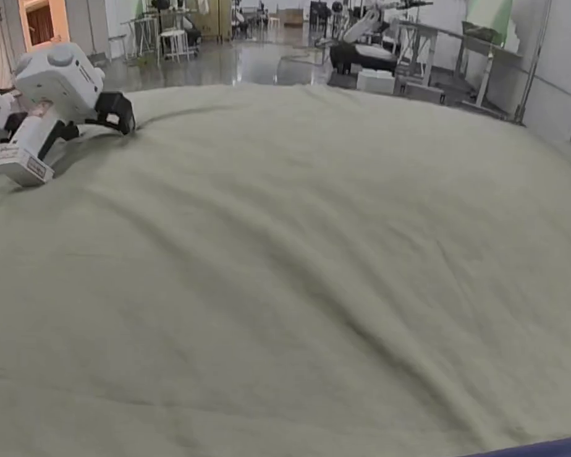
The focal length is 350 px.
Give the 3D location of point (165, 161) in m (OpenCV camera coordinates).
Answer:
(-0.142, -0.087, 0.411)

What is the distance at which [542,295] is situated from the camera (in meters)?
0.25

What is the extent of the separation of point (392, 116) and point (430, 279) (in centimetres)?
45.8

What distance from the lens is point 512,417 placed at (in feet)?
0.51

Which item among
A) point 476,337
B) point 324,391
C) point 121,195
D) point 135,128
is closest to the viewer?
point 324,391

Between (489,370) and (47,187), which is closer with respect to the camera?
(489,370)

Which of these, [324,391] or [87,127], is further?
[87,127]

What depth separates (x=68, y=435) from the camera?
0.14 m

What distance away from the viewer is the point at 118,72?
170.78 inches

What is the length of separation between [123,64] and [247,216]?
18.877 feet

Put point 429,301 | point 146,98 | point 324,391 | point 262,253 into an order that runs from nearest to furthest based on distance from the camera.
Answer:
point 324,391, point 429,301, point 262,253, point 146,98

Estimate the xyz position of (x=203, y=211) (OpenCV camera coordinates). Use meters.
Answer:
(-0.072, -0.017, 0.310)

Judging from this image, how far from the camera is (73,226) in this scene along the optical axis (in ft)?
0.97

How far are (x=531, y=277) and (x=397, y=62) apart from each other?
3.85 metres

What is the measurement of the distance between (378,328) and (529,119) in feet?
11.61

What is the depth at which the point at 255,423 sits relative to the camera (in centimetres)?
15.1

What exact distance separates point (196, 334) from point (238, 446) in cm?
7.5

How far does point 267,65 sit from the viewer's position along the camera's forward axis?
13.283ft

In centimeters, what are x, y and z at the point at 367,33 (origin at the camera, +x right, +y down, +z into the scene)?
(89.4, -223.6, 358.7)

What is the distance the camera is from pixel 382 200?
0.34m

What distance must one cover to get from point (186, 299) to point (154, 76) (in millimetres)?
4289

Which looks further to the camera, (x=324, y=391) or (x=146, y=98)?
(x=146, y=98)

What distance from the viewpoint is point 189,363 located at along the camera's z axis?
17.9cm
